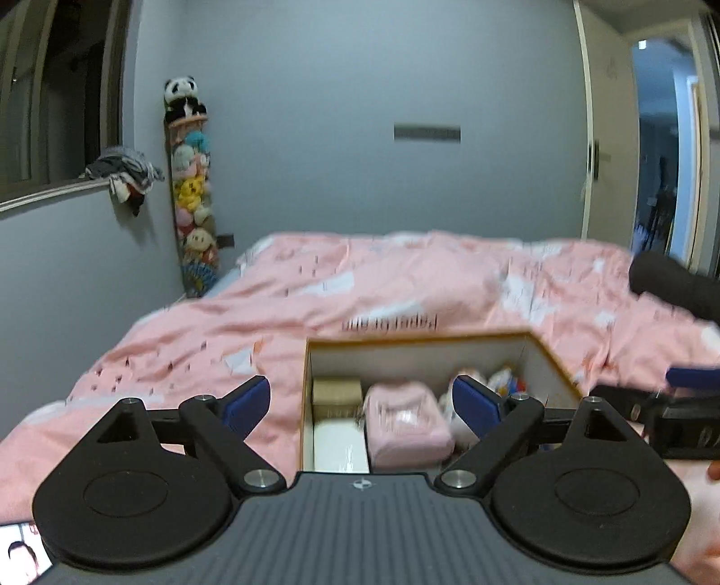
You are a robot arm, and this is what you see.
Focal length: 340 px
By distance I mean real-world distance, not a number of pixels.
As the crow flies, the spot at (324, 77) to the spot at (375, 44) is 1 ft.
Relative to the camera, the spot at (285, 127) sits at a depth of 5 ft.
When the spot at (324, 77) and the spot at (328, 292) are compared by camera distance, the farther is the spot at (324, 77).
